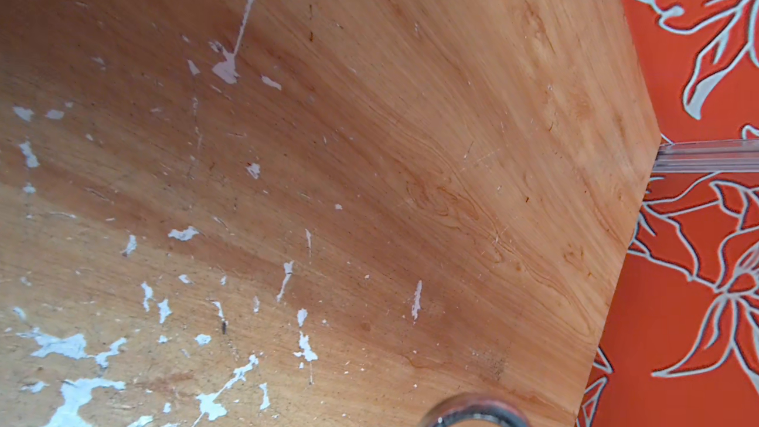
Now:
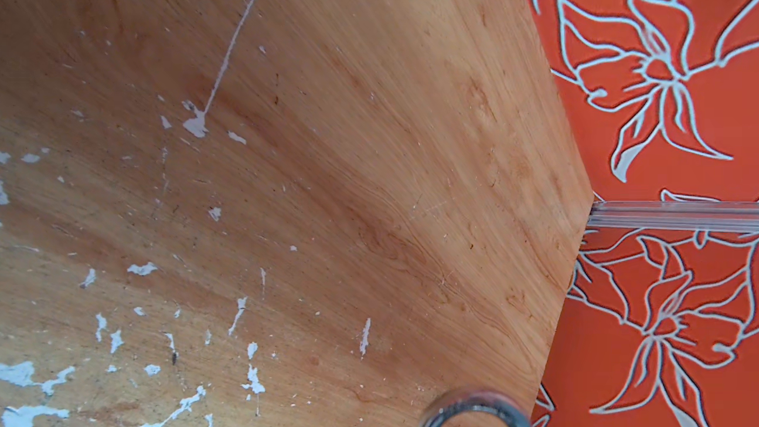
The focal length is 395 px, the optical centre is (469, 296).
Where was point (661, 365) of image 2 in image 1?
[736, 326]
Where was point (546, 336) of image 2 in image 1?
[605, 295]
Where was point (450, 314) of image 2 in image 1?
[505, 274]
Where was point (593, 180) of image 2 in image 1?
[661, 119]
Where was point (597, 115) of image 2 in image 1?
[670, 39]
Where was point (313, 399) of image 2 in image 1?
[366, 366]
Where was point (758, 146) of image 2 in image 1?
out of view
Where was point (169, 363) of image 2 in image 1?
[219, 332]
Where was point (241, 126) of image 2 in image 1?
[274, 69]
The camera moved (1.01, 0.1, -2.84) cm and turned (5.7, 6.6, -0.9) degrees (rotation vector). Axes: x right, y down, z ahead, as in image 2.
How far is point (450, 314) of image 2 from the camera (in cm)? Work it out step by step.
In image 1: (505, 274)
Lens distortion: small
Without the rotation = (505, 274) rotated by (-5.7, -6.6, 0.9) degrees = (459, 314)
Disparity in x = 459 − 450 = 9 px, too small to triangulate
Depth by eye ≈ 41.8 cm
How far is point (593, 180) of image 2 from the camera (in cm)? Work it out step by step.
In image 1: (661, 119)
Lens distortion: small, but non-square pixels can throw off triangulation
Depth by eye ≈ 73.8 cm
